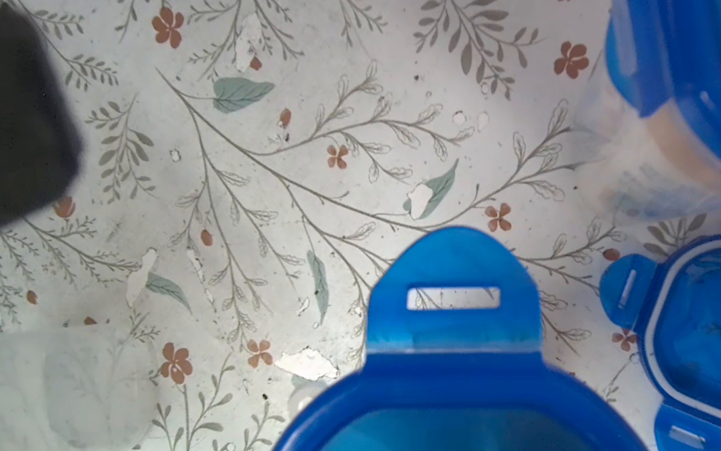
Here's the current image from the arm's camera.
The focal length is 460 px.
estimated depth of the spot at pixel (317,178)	251 millimeters
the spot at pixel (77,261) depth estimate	288 millimeters
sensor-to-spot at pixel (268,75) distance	263 millimeters
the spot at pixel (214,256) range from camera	265 millimeters
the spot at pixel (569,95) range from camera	217 millimeters
